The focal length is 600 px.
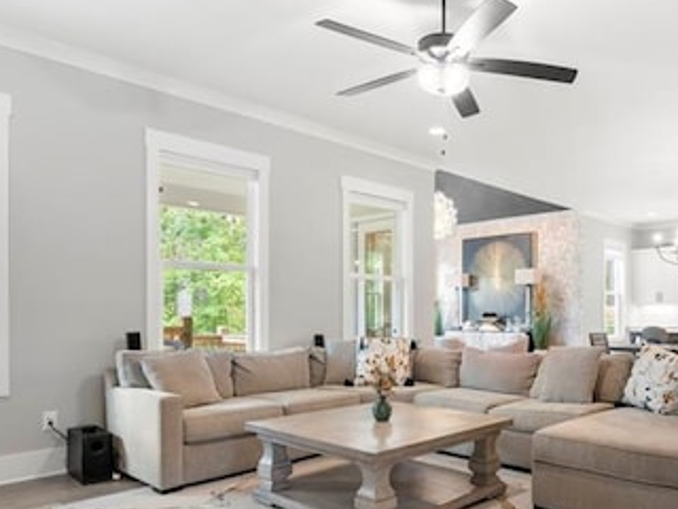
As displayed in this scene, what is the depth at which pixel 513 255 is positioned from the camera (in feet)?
36.2

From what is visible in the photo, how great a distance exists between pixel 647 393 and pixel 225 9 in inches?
139

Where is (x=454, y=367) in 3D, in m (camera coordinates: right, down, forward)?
(1.06, 1.02, 5.22)

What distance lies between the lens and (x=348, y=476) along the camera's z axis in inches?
152

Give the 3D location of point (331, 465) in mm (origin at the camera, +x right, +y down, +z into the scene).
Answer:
(-26, 1488, 4195)

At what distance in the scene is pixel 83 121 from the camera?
466 centimetres

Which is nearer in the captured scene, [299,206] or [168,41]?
[168,41]

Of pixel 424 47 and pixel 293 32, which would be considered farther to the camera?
pixel 293 32

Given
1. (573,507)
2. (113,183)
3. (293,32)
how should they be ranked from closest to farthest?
(573,507), (293,32), (113,183)

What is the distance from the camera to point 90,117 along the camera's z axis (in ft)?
15.4

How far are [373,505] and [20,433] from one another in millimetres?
2631

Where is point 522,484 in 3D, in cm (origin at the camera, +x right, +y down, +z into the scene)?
(118, 148, 362)

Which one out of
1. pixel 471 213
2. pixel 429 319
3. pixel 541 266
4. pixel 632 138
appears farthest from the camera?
pixel 471 213

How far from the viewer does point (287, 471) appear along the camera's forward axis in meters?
3.57

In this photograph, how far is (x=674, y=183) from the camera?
7.47 m

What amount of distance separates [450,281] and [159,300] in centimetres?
817

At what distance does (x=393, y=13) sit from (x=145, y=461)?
3132mm

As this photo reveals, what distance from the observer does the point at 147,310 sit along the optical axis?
4853mm

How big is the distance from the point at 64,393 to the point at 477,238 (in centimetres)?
893

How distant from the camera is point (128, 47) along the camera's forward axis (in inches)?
176

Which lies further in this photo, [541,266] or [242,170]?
[541,266]

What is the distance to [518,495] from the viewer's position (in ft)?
11.2

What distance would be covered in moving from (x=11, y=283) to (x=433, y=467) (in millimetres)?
3021
